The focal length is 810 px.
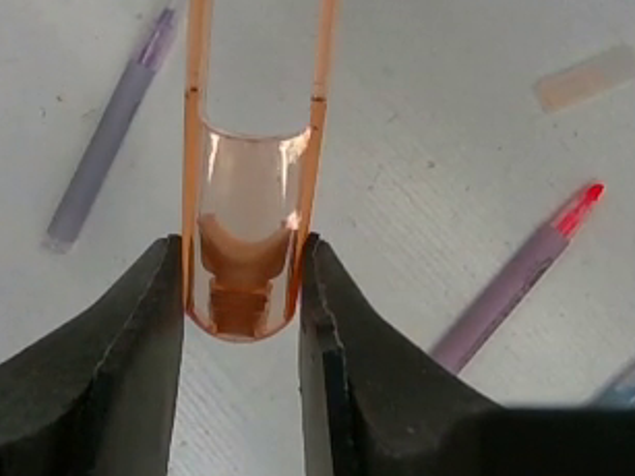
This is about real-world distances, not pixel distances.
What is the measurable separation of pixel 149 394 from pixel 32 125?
0.803ft

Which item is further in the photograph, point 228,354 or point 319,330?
point 228,354

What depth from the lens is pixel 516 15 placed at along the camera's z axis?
325 millimetres

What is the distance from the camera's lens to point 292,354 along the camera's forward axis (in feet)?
1.069

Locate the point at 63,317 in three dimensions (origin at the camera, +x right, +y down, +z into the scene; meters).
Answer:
(-0.102, 0.032, 0.323)

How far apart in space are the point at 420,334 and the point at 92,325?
0.238 metres

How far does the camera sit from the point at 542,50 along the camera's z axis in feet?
1.067

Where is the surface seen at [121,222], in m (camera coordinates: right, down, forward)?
(-0.079, -0.006, 0.323)

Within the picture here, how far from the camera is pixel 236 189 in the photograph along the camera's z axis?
0.138 m

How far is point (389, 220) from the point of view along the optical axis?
1.068 feet

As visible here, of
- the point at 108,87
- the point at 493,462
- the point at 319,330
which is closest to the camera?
the point at 493,462

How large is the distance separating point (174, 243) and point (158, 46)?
0.197 m

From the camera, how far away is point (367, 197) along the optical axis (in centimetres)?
32.5

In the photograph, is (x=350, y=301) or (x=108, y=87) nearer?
(x=350, y=301)

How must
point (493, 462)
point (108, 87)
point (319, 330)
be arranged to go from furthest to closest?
point (108, 87), point (319, 330), point (493, 462)

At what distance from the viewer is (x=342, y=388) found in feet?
0.275

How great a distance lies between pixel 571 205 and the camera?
0.326 m

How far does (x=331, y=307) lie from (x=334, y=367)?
0.020 meters

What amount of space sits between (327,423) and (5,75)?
28.4 cm

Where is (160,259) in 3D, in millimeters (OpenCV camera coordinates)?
(-25, 3, 129)

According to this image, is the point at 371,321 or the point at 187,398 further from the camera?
the point at 187,398

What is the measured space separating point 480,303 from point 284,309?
0.194m

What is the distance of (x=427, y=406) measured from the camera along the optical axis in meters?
0.078
